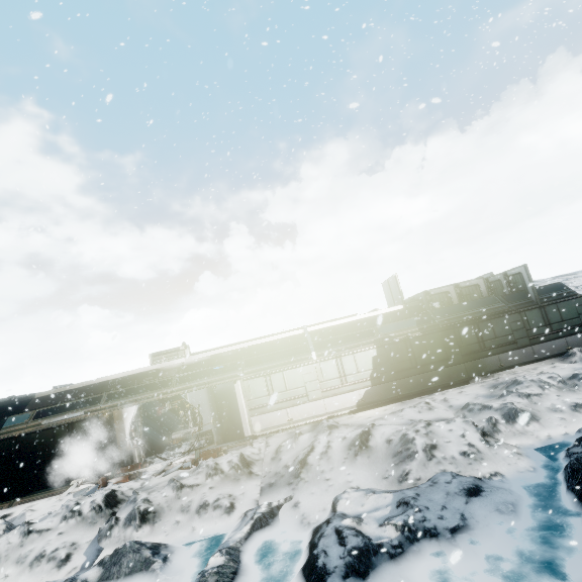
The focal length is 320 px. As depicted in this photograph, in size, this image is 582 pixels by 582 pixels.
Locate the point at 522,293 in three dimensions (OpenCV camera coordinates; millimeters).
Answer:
(12700, 206, 17324)

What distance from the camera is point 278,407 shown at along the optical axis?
15506mm

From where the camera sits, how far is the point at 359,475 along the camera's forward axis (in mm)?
10172

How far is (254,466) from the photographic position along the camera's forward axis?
41.5 ft

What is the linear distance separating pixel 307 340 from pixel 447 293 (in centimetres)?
854

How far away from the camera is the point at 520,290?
17.6 meters

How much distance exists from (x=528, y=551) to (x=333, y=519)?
13.5 feet

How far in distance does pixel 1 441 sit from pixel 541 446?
73.1 feet

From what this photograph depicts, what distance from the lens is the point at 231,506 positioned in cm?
1025

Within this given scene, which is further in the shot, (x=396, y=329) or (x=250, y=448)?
(x=396, y=329)

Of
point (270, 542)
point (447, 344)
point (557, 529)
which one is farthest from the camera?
point (447, 344)

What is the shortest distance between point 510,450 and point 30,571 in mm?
14710

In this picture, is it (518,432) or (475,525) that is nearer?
(475,525)

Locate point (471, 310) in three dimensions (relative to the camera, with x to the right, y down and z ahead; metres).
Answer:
(9.11, 1.06, 16.02)

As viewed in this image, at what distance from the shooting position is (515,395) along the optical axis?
469 inches

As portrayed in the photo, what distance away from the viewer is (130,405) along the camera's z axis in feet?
52.2

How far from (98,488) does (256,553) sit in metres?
8.92

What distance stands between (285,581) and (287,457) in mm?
5252

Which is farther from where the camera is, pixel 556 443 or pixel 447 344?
pixel 447 344

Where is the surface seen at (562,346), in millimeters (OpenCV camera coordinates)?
(13660, 2831, 15804)

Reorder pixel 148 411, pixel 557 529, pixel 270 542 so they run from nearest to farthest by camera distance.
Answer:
pixel 557 529 < pixel 270 542 < pixel 148 411

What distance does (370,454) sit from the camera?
10.9 m

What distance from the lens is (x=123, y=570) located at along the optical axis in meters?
8.44
